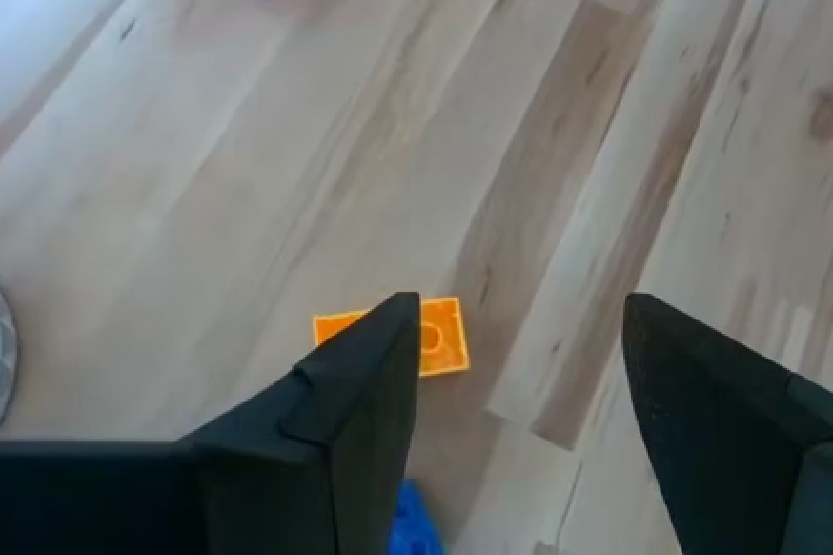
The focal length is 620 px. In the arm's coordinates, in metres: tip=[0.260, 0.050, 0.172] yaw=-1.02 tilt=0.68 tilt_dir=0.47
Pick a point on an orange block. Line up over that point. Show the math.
Orange block: at (443, 336)
Going straight down, the gripper lands at: (472, 387)
Error right in the image: about -0.015 m
Error up in the image: about 0.020 m
Image right, in the arm's axes = (cos(yaw), sin(yaw)) = (cos(-1.02), sin(-1.02)) = (0.523, -0.852)
Image up, in the arm's axes = (-sin(yaw), cos(yaw)) = (0.852, 0.523)
Move = error right * image right + error up * image up = -0.015 * (0.523, -0.852) + 0.020 * (0.852, 0.523) = (0.009, 0.023) m
Goal = tip + move = (0.260, 0.050) + (0.009, 0.023) = (0.269, 0.073) m
Distance to move = sqrt(0.009^2 + 0.023^2) = 0.025 m
Lined up before moving (within 0.02 m)? 0.025 >= 0.02, so no
